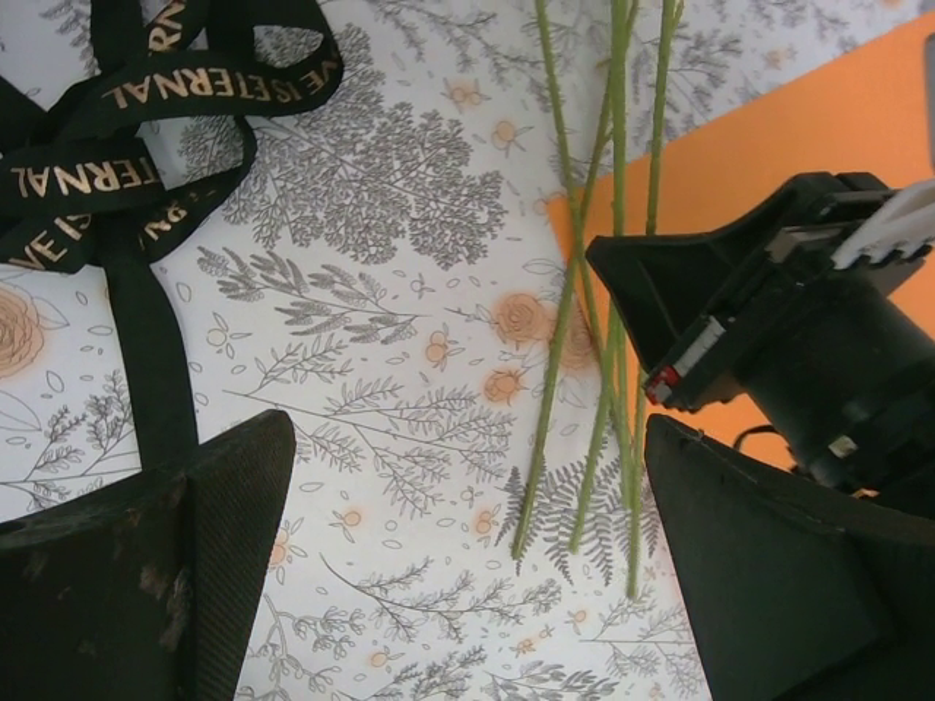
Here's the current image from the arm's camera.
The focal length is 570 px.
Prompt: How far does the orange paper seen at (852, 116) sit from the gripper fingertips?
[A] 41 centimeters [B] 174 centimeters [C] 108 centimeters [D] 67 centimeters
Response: [A] 41 centimeters

